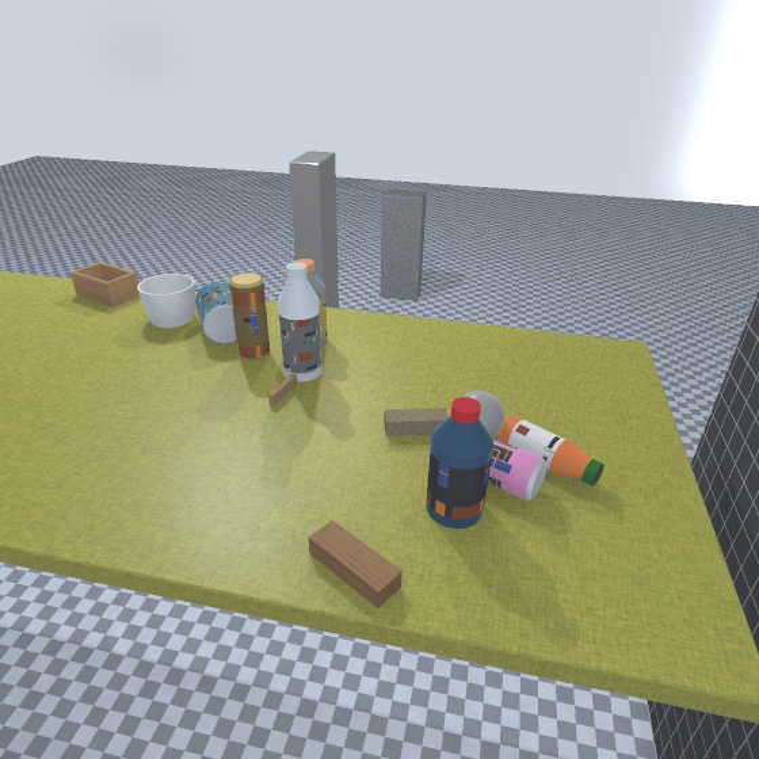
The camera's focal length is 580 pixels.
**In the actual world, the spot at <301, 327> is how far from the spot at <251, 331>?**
115 mm.

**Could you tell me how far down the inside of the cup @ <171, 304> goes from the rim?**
62 mm.

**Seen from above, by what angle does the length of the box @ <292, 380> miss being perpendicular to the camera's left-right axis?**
23 degrees.

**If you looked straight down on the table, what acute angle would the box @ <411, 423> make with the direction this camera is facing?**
85 degrees.

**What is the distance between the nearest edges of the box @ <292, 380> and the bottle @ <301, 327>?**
8 mm.

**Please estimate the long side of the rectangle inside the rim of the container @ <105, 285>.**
94 mm.

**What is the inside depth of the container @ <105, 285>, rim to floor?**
42 mm.

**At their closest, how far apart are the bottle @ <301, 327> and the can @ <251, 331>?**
48 mm.

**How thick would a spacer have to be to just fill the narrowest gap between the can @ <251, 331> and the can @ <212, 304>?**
17 mm.

